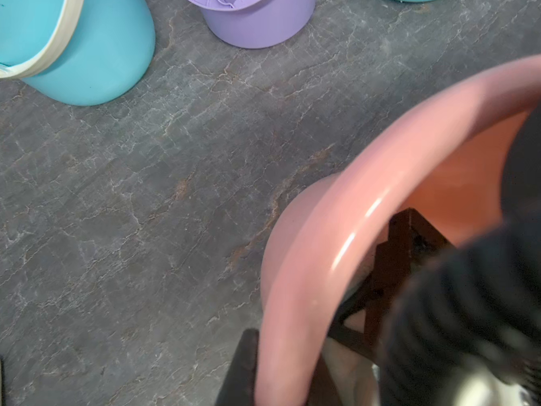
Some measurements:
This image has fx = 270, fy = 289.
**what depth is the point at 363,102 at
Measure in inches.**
12.7 in

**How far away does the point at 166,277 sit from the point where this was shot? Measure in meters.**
0.299 m

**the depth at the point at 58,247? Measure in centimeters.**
31.7 cm

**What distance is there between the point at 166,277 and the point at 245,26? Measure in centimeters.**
28.0 cm

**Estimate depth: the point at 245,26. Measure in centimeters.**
30.8 cm

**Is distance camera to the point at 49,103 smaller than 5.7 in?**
No

